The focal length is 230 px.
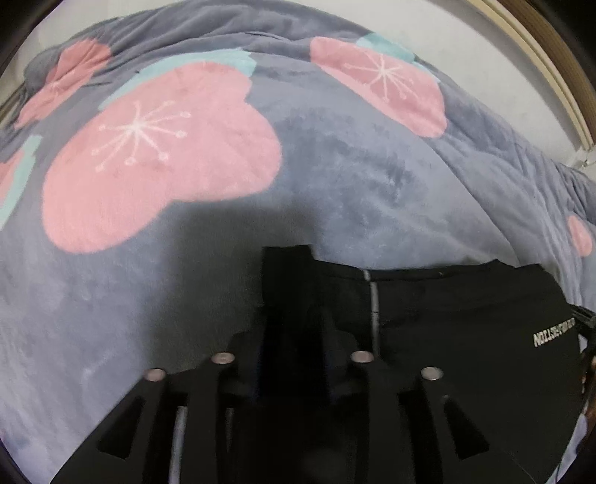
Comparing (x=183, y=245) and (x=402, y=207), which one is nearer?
(x=183, y=245)

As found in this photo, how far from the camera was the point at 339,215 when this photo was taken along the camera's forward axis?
142 millimetres

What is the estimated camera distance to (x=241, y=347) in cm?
8.8

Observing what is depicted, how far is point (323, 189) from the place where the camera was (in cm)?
14.5

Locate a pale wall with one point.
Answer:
(484, 55)

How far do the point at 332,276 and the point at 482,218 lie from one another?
209 millimetres

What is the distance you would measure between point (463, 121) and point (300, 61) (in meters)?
0.28

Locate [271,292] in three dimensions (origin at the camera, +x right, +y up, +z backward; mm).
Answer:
(-12, -22, -115)

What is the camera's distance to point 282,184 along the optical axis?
0.14 m

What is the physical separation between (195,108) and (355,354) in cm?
20.3

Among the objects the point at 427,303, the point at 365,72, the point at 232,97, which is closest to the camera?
the point at 427,303

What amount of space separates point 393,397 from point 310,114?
20.4 centimetres

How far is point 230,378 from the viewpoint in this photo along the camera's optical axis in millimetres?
72

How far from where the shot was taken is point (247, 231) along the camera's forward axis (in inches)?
5.05

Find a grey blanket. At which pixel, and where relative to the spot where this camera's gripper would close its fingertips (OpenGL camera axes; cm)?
(372, 185), offset (5.7, 8.2, -2.7)

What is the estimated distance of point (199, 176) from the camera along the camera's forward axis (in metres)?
0.13

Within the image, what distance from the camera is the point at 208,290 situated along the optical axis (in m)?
0.11

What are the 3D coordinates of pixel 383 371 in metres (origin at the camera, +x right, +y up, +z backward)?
(0.032, -0.045, -0.072)

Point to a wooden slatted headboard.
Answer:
(558, 74)

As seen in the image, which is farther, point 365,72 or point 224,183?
point 365,72

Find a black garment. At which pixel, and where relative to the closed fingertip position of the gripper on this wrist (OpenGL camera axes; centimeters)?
(466, 354), offset (12.1, -3.9, 1.5)
